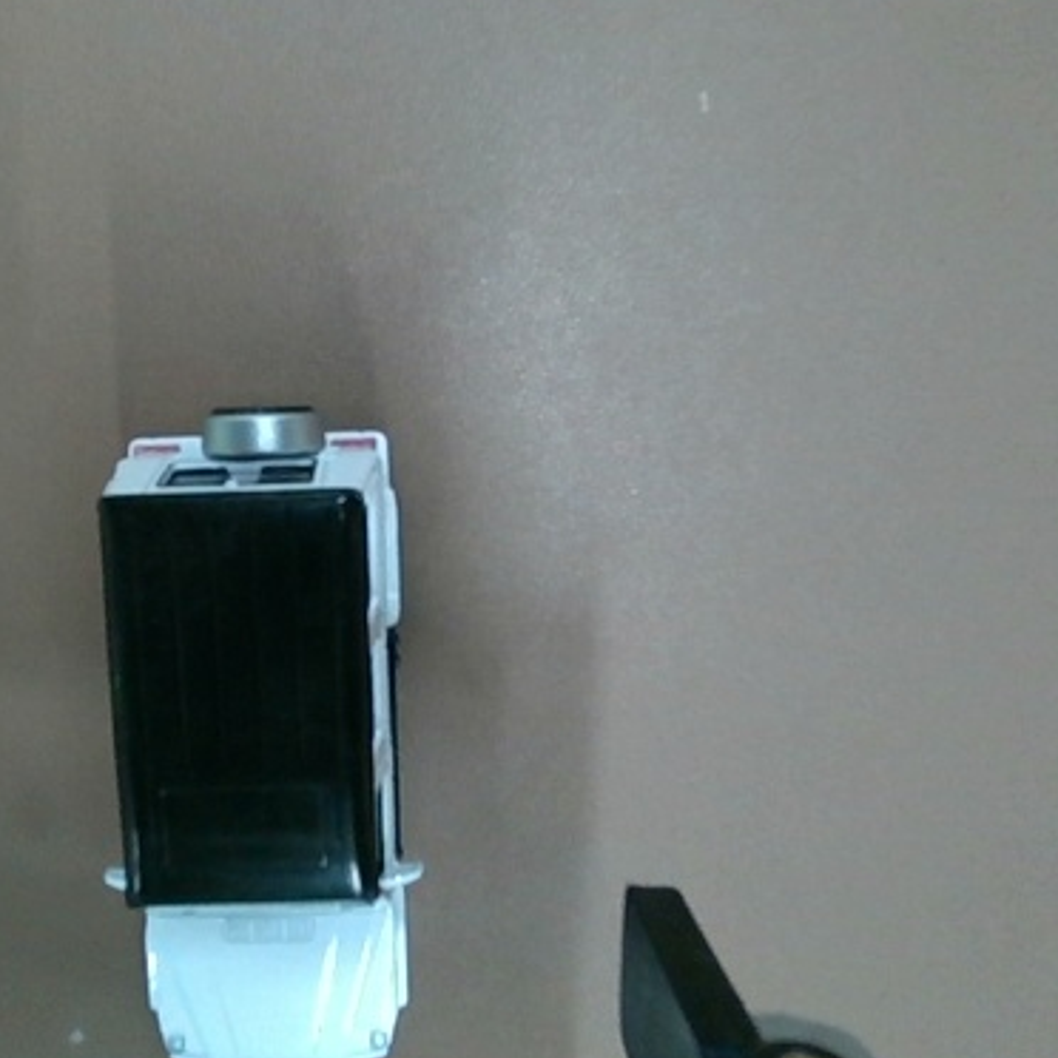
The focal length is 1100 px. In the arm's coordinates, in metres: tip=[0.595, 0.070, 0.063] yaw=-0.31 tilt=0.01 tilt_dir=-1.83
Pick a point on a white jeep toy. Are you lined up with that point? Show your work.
White jeep toy: at (251, 536)
Spot straight below the gripper: (317, 846)
Error right in the image ≈ -0.009 m
Error up in the image ≈ 0.054 m
Image right, in the arm's axes = (cos(yaw), sin(yaw)) = (cos(-0.31), sin(-0.31)) = (0.952, -0.305)
Image up, in the arm's axes = (-sin(yaw), cos(yaw)) = (0.305, 0.952)
Move = error right × image right + error up × image up = -0.009 × (0.952, -0.305) + 0.054 × (0.305, 0.952) = (0.008, 0.054) m
Target = tip + move = (0.595, 0.070) + (0.008, 0.054) = (0.603, 0.124) m
Distance to move = √(0.008² + 0.054²) = 0.055 m
Lined up (within 0.02 m)? 0.055 ≥ 0.02, so no
